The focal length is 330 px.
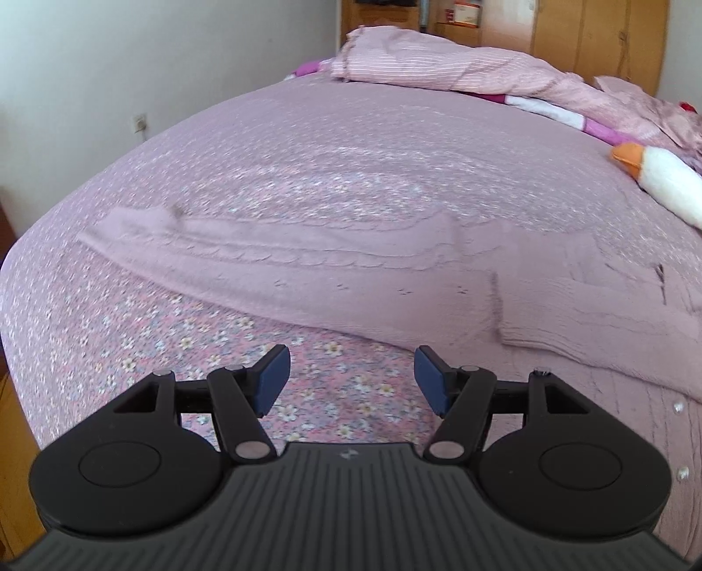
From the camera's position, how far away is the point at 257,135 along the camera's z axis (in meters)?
0.499

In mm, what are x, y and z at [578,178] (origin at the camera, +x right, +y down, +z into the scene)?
(409, -177, 471)

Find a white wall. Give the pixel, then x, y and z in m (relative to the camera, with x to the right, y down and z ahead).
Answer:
[131, 66], at (-1.038, -0.988, 1.032)

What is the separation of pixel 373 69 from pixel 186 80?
1.236m

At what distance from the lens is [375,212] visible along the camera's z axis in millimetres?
336

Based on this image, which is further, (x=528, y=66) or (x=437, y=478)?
(x=528, y=66)

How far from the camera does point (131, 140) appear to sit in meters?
1.233

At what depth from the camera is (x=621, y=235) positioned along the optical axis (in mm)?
347

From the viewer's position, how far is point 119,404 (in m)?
0.067

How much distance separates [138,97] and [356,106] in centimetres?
127.5

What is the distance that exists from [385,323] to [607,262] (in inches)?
11.19

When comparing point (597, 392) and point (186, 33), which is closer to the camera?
point (597, 392)

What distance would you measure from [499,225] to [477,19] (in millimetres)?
2641

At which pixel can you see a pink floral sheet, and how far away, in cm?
(306, 395), 19.3 cm

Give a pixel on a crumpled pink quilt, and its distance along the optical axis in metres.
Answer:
(438, 61), 0.808 metres

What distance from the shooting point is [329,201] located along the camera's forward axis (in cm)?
34.9

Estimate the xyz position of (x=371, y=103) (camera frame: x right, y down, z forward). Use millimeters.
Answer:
(44, -387, 660)

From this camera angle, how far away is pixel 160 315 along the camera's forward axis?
0.230 meters

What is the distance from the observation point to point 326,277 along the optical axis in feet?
0.876

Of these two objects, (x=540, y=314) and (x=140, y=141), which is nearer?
(x=540, y=314)
